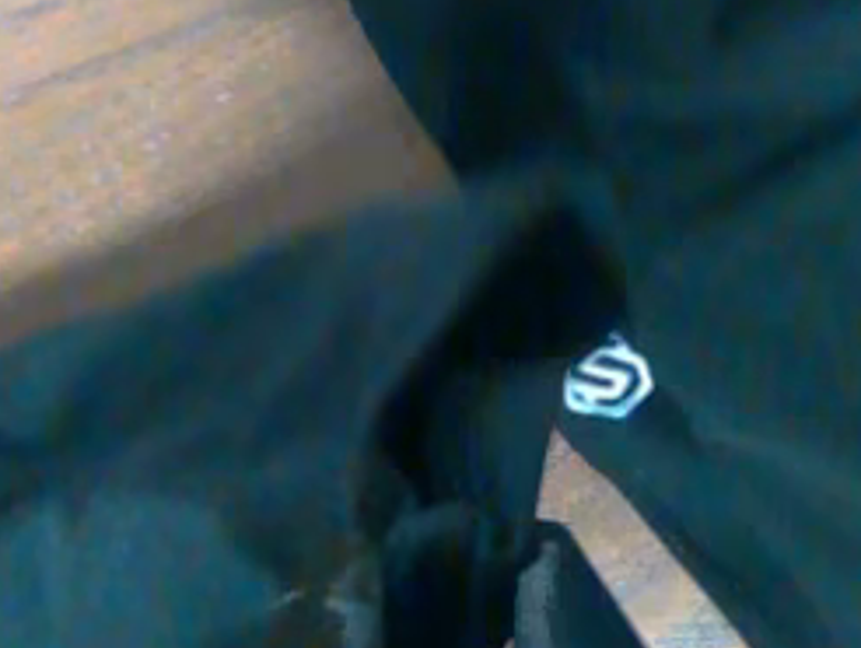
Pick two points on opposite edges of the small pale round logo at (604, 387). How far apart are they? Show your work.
Physical span ~ 1.6 cm
Edge pixels: (579, 413), (638, 354)
Span in the image = sqrt((638 - 579)**2 + (413 - 354)**2) = 83 px
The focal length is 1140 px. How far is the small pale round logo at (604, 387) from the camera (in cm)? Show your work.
Depth = focal length * physical span / span in the image = 1140 * 1.6 / 83 = 22.0 cm
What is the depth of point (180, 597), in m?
0.219
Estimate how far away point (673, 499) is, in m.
0.211
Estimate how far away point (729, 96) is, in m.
0.203
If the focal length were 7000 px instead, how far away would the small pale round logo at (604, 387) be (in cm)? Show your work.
Depth = focal length * physical span / span in the image = 7000 * 1.6 / 83 = 134.9 cm
